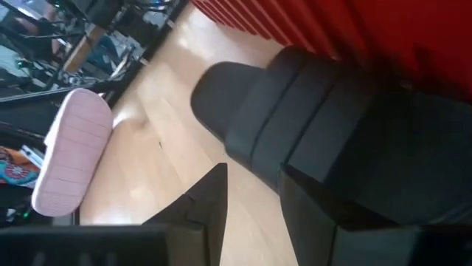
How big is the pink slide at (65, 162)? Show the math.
True size: about 24.9 cm
Edges: (44, 215), (95, 94)
Apparent size = sqrt((95 - 44)^2 + (215 - 94)^2) = 131 px
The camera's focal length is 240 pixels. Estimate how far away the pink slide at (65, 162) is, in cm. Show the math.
Distance = focal length * true size / apparent size = 240 * 24.9 / 131 = 45.6 cm
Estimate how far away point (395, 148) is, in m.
0.131
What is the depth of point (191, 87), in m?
0.383
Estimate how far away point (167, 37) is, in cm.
55.6
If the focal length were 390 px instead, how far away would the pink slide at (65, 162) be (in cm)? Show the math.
Distance = focal length * true size / apparent size = 390 * 24.9 / 131 = 74.1 cm
